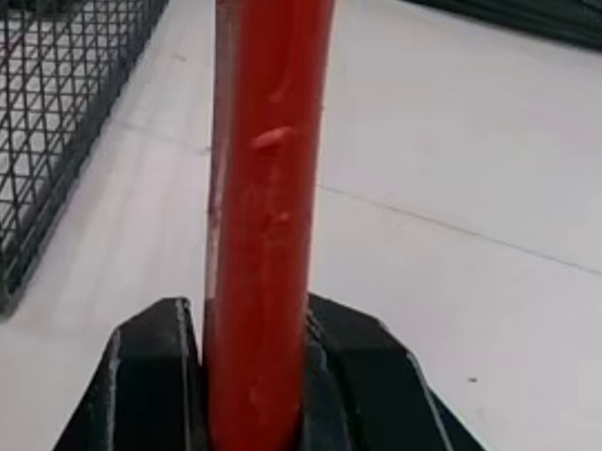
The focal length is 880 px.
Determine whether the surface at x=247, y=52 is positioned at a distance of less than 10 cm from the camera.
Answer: Yes.
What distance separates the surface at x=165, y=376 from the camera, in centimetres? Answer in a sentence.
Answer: Seen from the camera, the surface at x=165, y=376 lies at a depth of 7.4 cm.
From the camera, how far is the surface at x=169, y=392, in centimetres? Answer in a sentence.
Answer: The surface at x=169, y=392 appears at a camera distance of 7.2 cm.
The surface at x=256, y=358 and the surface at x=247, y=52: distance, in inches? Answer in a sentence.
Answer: The direct distance between the surface at x=256, y=358 and the surface at x=247, y=52 works out to 0.9 in.
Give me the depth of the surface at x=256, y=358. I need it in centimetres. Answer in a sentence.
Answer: The z-distance from the camera to the surface at x=256, y=358 is 6.7 cm.
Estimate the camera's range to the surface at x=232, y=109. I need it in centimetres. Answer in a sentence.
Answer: Looking through the camera, the surface at x=232, y=109 is about 6.4 cm away.
